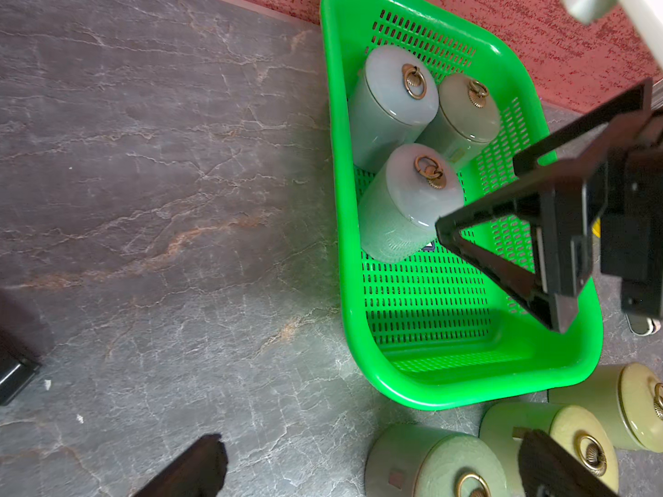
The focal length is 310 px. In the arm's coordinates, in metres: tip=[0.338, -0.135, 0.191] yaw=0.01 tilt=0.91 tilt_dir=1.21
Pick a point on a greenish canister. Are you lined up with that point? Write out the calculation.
Greenish canister: pixel (435, 479)
Going straight down, the gripper lands at: (278, 416)
Offset right in the picture ≈ 0.088 m
Offset up in the picture ≈ -0.034 m
Picture right, in the arm's axes = (cos(yaw), sin(yaw)) = (cos(0.01), sin(0.01)) = (1.000, 0.010)
Picture up, in the arm's axes = (-sin(yaw), cos(yaw)) = (-0.010, 1.000)
Move = offset right × picture right + offset up × picture up = 0.088 × (1.000, 0.010) + (-0.034) × (-0.010, 1.000) = (0.088, -0.033) m
New position = tip + move = (0.338, -0.135) + (0.088, -0.033) = (0.426, -0.168) m
Distance to move = √(0.088² + (-0.033)²) = 0.094 m
Lined up (within 0.02 m)? 0.094 ≥ 0.02, so no
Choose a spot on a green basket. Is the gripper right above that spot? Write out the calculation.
Green basket: pixel (447, 346)
Going straight down, the gripper lands at: (278, 416)
Offset right in the picture ≈ 0.169 m
Offset up in the picture ≈ 0.060 m
Picture right, in the arm's axes = (cos(yaw), sin(yaw)) = (cos(0.01), sin(0.01)) = (1.000, 0.010)
Picture up, in the arm's axes = (-sin(yaw), cos(yaw)) = (-0.010, 1.000)
Move = offset right × picture right + offset up × picture up = 0.169 × (1.000, 0.010) + 0.060 × (-0.010, 1.000) = (0.168, 0.062) m
New position = tip + move = (0.338, -0.135) + (0.168, 0.062) = (0.506, -0.073) m
Distance to move = √(0.168² + 0.062²) = 0.179 m
Lined up (within 0.02 m)? 0.179 ≥ 0.02, so no
